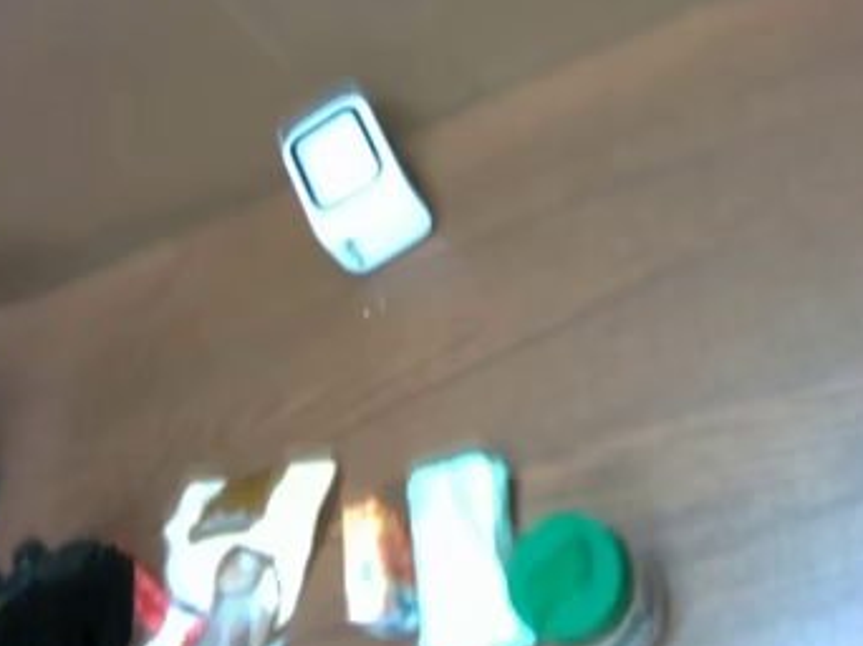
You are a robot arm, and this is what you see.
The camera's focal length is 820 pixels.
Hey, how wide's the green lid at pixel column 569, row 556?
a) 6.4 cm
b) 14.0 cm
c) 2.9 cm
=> a
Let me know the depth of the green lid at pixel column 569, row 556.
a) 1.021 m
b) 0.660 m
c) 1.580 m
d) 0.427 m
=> d
